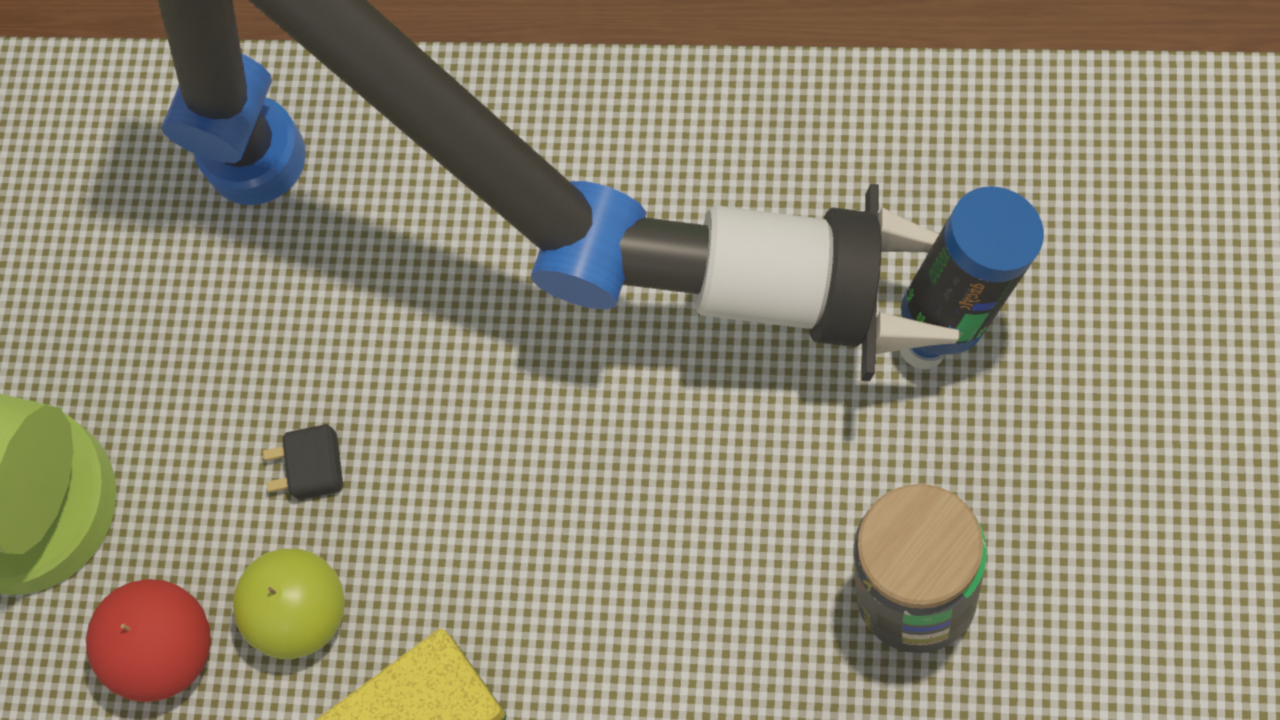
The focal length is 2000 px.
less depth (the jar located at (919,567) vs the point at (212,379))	jar located at (919,567)
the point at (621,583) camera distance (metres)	1.29
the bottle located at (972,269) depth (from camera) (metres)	1.15
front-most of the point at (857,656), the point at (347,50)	point at (347,50)
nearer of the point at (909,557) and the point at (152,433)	point at (909,557)
